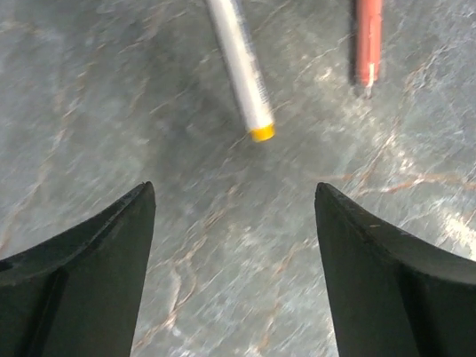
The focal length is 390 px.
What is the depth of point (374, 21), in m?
0.174
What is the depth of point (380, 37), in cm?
17.7
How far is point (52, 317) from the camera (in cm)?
6.7
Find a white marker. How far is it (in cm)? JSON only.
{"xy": [231, 29], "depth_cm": 17.5}
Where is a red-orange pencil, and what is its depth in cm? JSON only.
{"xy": [369, 7], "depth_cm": 17.4}
